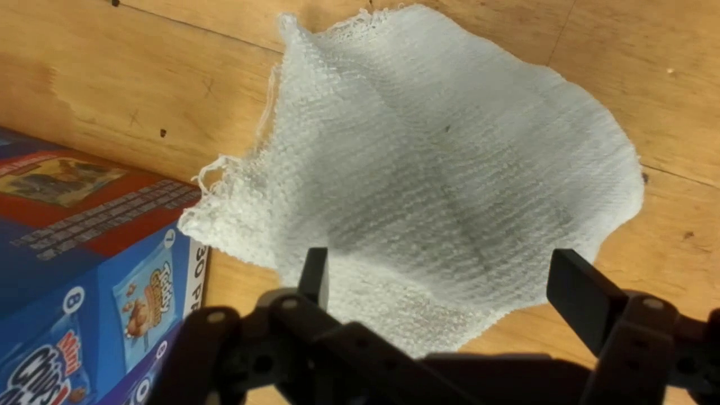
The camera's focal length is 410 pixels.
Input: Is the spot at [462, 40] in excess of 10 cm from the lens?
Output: yep
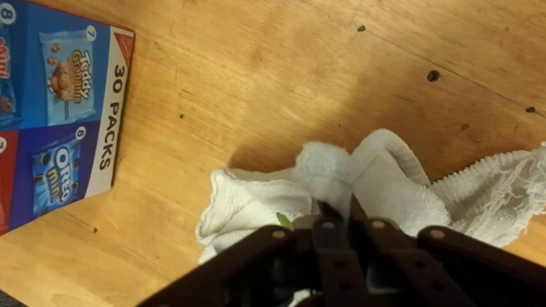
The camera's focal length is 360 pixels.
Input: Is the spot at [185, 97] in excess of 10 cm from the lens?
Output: yep
